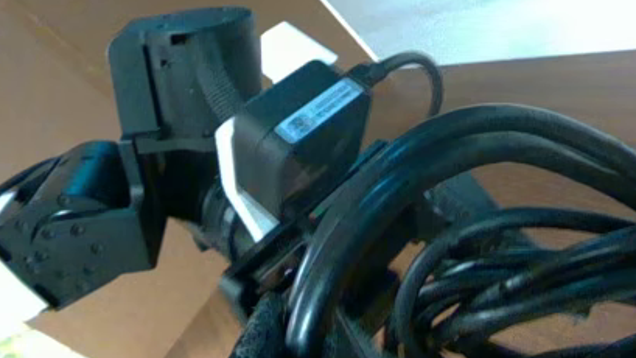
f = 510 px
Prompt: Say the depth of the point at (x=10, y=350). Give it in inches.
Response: That's 90.3 inches.

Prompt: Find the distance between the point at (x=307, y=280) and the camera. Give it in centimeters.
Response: Looks like 8.3 centimeters.

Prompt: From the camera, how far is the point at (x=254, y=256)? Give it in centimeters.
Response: Depth: 18.6 centimeters.

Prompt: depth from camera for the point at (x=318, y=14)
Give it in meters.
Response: The point at (x=318, y=14) sits about 1.038 meters away.

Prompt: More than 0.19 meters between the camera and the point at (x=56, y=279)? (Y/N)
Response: Y

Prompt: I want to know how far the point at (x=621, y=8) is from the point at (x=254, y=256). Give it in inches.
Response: I get 24.1 inches.

